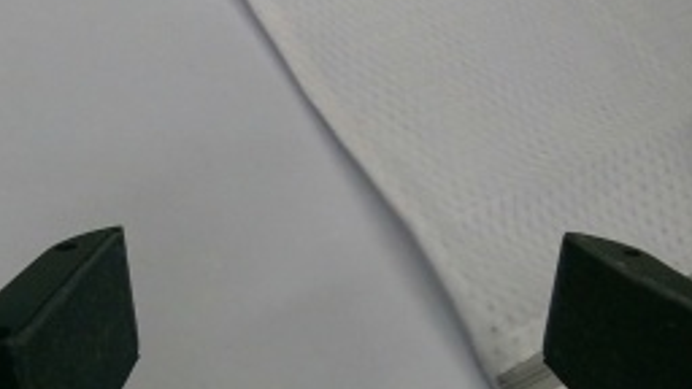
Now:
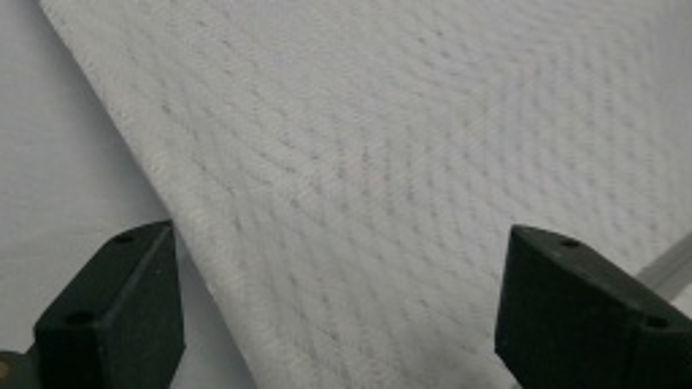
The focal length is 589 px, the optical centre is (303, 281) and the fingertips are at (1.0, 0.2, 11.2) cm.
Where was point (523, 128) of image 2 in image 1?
[597, 190]
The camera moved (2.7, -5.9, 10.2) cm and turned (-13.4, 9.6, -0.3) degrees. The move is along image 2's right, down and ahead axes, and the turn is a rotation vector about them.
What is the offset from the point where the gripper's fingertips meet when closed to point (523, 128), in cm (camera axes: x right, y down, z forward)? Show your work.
Same point in image 1: (597, 190)
Lens distortion: small
Without the rotation = (597, 190) rotated by (13.4, -9.6, 0.3) degrees = (497, 54)
Disparity in y = 54 - 128 = -74 px
Pixels from centre = 54 - 281 = -227 px
Depth = (focal length · move down - pixels from centre · move ahead) / disparity = (589 · (-5.9) - (-227) · 10.2) / (-74) = (-3475.1 - (-2315.4)) / (-74) = -1159.7 / (-74) = 15.7 cm
Right of the camera = (x - centre x) · depth / focal length = (523 - 303) · 15.7 / 589 = 5.9 cm
Down from the camera = (y - centre y) · depth / focal length = (128 - 281) · 15.7 / 589 = -4.1 cm
From the fingertips = (right, down, depth) - fingertips = (5.9, -4.1, 15.7) - (1.0, 0.2, 11.2) = (4.9, -4.3, 4.5) cm
Between the fingers? no
